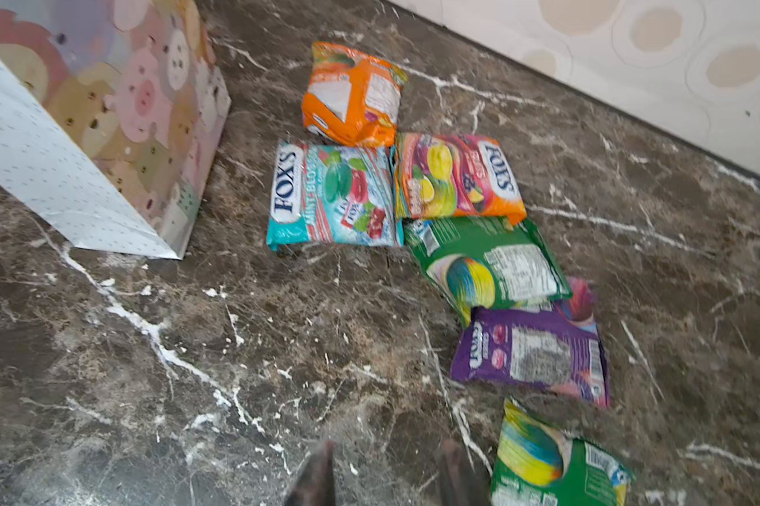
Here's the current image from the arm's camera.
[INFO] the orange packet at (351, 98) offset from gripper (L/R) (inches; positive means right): -1.5
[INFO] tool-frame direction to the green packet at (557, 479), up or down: down
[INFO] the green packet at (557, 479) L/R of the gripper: right
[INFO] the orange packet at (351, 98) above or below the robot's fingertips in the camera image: above
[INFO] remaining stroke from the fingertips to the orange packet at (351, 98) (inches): 16.9
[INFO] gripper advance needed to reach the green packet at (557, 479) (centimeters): 15.8
